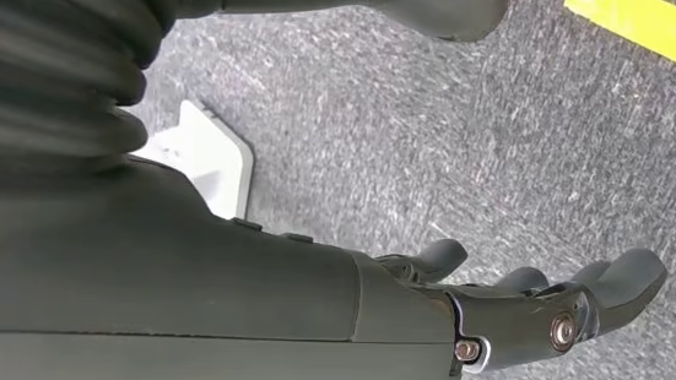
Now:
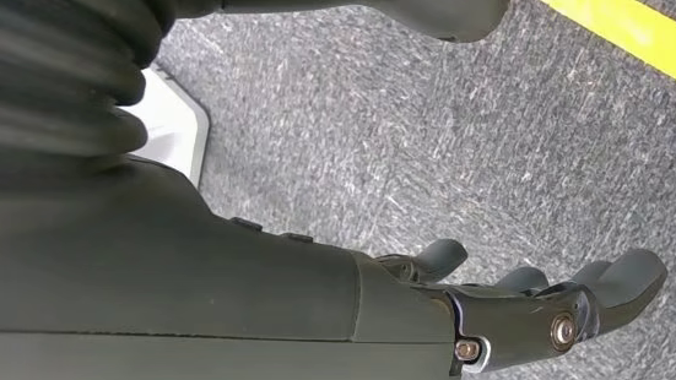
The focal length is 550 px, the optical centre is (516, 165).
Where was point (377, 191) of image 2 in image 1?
[420, 218]
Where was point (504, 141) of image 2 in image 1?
[549, 161]
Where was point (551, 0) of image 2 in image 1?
[591, 14]
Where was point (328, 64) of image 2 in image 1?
[367, 93]
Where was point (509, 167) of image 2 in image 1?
[555, 187]
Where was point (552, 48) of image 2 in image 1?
[595, 63]
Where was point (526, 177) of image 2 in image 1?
[574, 196]
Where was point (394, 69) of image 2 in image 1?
[433, 94]
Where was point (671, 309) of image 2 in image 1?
out of view
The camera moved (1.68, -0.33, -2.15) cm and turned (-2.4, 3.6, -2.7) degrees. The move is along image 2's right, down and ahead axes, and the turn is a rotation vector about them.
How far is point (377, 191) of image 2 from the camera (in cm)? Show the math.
Same point in image 1: (420, 218)
Lens distortion: small
Without the rotation = (420, 218) rotated by (2.4, -3.6, 2.7) degrees = (382, 190)
Parallax in x = 382 - 377 = 5 px, too small to triangulate
Depth by eye: about 100.7 cm
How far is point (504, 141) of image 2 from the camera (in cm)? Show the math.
Same point in image 1: (549, 161)
Lens distortion: small
Without the rotation = (549, 161) rotated by (2.4, -3.6, 2.7) degrees = (515, 139)
Parallax in x = 515 - 504 = 11 px
Pixels from centre = 515 - 516 = -1 px
Depth = (focal length * move right - pixels from centre * move ahead) / parallax = (550 * 1.68 - (-1) * (-2.15)) / 11 = (924 - 2.15) / 11 = 921.85 / 11 = 83.8 cm
